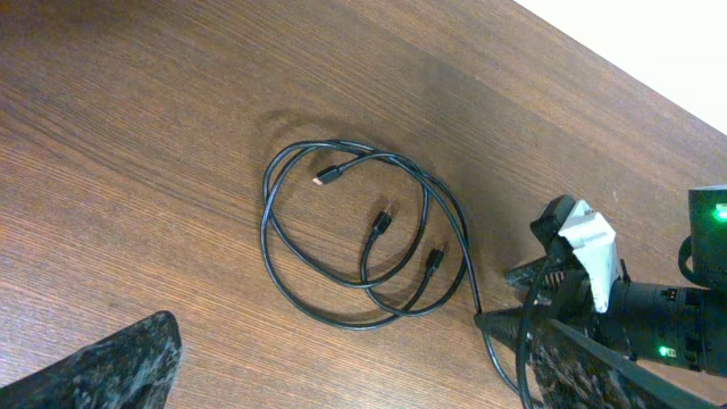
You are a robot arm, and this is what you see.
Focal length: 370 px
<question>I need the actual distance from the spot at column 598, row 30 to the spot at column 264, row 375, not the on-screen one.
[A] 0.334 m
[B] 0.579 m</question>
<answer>[B] 0.579 m</answer>
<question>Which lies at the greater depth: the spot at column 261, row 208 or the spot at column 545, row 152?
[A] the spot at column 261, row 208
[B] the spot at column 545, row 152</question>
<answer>[B] the spot at column 545, row 152</answer>
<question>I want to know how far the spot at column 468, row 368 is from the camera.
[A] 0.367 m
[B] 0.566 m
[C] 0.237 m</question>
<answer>[A] 0.367 m</answer>
